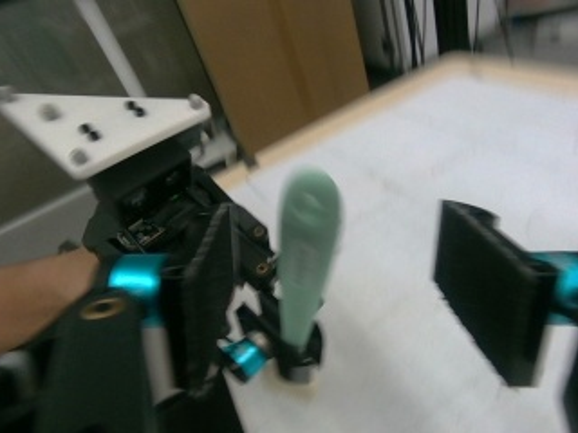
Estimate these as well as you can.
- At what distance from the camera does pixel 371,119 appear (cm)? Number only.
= 60.5
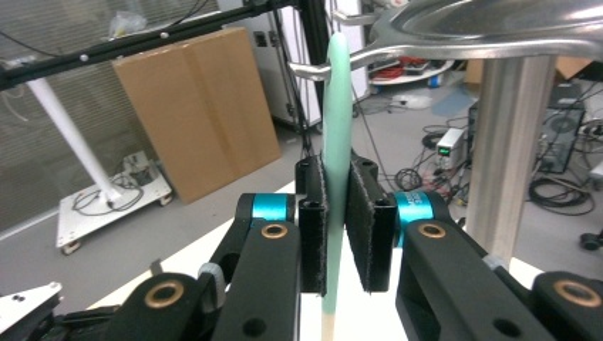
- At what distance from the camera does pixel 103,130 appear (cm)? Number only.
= 212.7
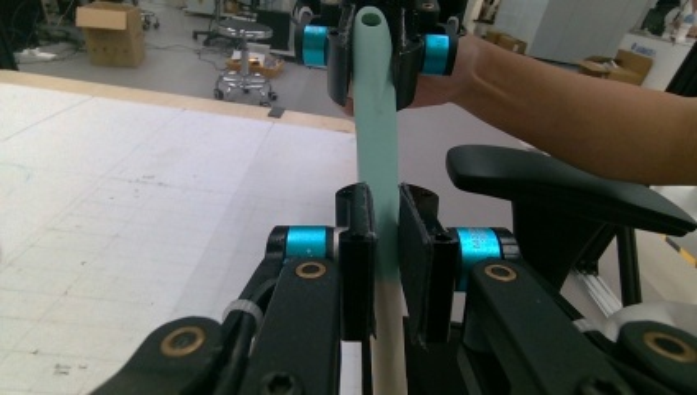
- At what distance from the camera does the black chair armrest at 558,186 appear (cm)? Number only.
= 35.6
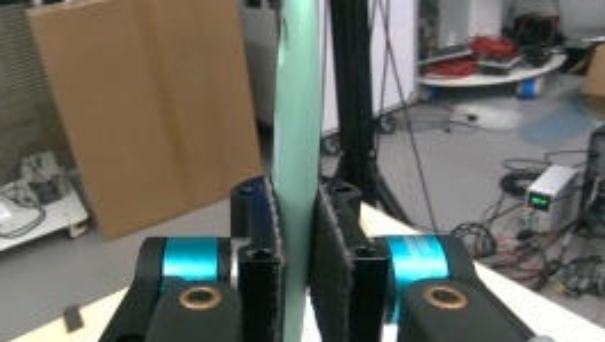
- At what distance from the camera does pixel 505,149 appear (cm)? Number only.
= 241.7
